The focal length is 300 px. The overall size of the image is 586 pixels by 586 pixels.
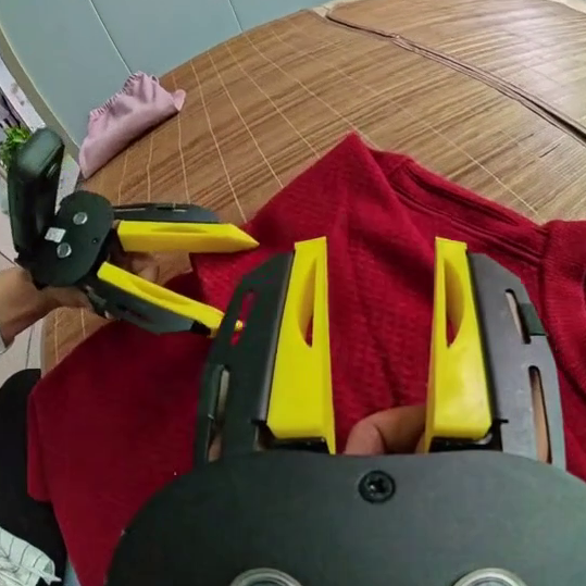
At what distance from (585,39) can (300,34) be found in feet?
2.295

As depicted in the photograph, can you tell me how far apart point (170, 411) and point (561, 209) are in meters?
0.401

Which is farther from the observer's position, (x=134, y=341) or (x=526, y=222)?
(x=134, y=341)

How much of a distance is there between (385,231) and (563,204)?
0.596ft

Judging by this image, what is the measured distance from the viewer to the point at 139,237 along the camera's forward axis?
0.825 ft

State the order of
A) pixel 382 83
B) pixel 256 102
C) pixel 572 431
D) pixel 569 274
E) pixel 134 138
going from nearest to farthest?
1. pixel 572 431
2. pixel 569 274
3. pixel 382 83
4. pixel 256 102
5. pixel 134 138

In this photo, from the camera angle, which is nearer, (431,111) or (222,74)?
(431,111)

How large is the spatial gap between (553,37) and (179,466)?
34.63 inches

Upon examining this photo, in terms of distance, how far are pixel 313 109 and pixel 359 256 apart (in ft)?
0.968

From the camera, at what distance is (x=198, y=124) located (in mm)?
525

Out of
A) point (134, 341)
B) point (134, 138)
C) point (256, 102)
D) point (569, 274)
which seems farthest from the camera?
point (134, 138)

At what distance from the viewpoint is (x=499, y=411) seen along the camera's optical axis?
5.6cm

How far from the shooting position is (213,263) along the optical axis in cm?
28.0

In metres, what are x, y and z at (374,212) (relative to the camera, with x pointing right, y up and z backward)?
(0.068, 0.069, -0.245)

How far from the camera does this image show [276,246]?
27.4 centimetres

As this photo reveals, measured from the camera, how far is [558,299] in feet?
0.540

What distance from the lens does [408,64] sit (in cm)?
38.2

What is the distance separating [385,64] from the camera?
40.3 cm

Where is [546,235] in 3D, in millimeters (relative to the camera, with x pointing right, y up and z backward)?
(202, 43, -182)

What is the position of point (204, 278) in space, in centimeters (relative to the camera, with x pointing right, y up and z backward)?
(-8.0, 1.1, -27.4)

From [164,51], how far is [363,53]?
1313mm

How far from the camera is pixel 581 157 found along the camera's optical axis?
0.663ft

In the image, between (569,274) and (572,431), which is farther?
(569,274)
